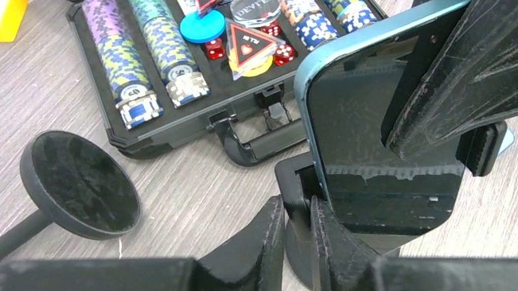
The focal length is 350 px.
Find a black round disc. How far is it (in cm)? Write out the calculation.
Pixel: (78, 185)
Edges: (31, 142), (128, 231)
Span in the image = √((128 - 31)² + (231 - 142)²) = 132 px
Real span ≈ 10.6 cm
Distance from the camera = focal length · real span / span in the image = 350 · 10.6 / 132 = 28.1 cm
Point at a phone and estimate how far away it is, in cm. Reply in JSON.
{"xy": [390, 193], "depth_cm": 15.0}
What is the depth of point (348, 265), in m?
0.076
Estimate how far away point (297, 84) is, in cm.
9.8
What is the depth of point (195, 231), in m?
0.353
